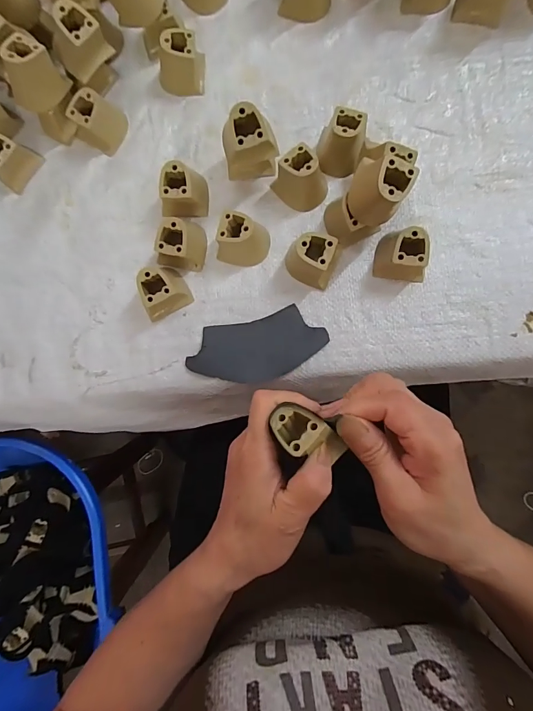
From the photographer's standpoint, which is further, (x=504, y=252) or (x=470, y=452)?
(x=470, y=452)

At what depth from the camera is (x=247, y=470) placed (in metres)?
0.221

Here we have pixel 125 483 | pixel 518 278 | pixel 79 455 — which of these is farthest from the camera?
pixel 79 455

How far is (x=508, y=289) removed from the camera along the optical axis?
0.321m

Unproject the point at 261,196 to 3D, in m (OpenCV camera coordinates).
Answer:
(-0.005, -0.151, 0.338)

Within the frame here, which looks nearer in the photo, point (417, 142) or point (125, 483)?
point (417, 142)

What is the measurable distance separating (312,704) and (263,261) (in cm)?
31.1

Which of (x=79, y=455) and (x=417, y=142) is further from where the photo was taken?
(x=79, y=455)

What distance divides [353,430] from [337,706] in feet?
0.506

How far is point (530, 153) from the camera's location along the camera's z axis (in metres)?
0.325

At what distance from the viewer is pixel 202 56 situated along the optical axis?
0.349 metres

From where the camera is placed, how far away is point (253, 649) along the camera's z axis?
244 mm

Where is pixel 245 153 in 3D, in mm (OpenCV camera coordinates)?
(-17, -164, 289)

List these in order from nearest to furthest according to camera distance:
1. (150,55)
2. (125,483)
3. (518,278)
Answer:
1. (518,278)
2. (150,55)
3. (125,483)

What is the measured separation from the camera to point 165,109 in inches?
13.67

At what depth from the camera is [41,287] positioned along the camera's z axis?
0.337 metres

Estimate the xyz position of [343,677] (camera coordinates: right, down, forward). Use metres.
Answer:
(0.045, 0.191, 0.223)

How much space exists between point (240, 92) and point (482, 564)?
42.7 cm

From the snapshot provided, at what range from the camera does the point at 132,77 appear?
13.92 inches

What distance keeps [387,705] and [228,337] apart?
26.4 centimetres

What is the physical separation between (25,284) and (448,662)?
1.437 feet

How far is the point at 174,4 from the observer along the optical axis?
354 millimetres

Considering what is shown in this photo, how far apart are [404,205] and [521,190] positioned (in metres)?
0.100
